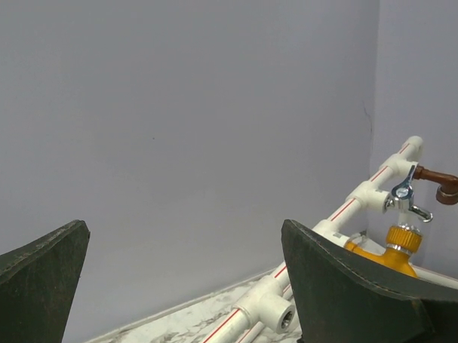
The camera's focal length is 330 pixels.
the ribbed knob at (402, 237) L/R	Right
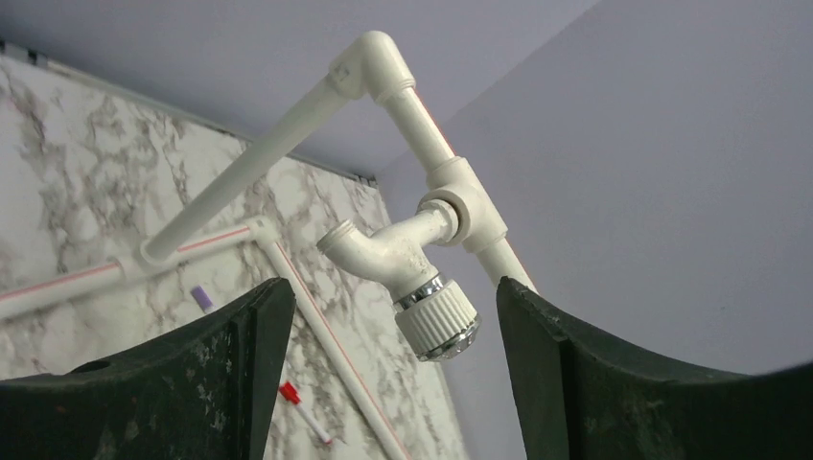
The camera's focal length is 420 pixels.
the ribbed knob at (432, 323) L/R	Right
